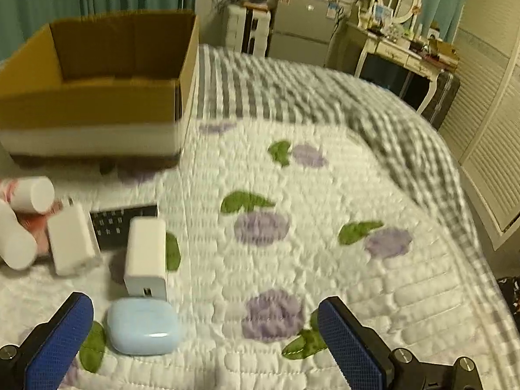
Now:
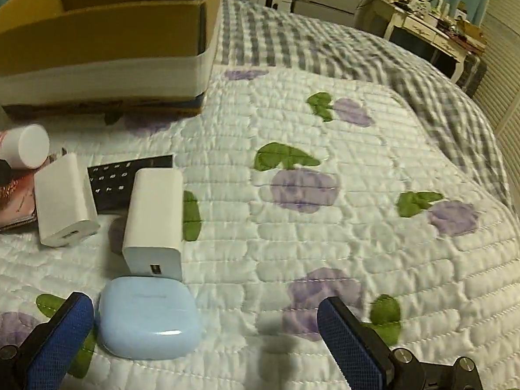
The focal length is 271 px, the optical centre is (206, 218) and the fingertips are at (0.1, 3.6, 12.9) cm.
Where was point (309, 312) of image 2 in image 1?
[262, 322]
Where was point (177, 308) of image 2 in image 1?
[165, 319]
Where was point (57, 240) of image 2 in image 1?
[69, 271]
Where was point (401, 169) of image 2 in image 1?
[348, 202]
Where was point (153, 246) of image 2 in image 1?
[145, 275]
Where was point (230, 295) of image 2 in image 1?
[202, 311]
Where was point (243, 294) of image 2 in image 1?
[212, 310]
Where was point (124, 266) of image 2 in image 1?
[124, 290]
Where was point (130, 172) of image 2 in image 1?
[125, 219]
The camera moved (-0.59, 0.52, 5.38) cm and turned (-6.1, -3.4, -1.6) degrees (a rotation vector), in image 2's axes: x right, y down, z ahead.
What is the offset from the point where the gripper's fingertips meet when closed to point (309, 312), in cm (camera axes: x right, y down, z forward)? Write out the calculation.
In image 1: (262, 322)
Lens distortion: too large to triangulate
Estimated depth ≈ 12.9 cm
Right of the camera ≈ 5.4 cm
Down from the camera ≈ 5.0 cm
Offset = (right, down, depth) - fingertips = (5.4, 5.0, 12.9) - (0.1, 3.6, 12.9) = (5.3, 1.4, 0.0) cm
If I closed now, would that point be between the fingertips? no
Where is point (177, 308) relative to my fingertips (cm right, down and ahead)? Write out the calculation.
In image 1: (165, 319)
Lens distortion: too large to triangulate
Estimated depth ≈ 12.1 cm
Right of the camera ≈ -1.4 cm
Down from the camera ≈ 4.2 cm
Offset = (right, down, depth) - fingertips = (-1.4, 4.2, 12.1) - (0.1, 3.6, 12.9) = (-1.5, 0.6, -0.8) cm
If I closed now, would that point be between the fingertips? yes
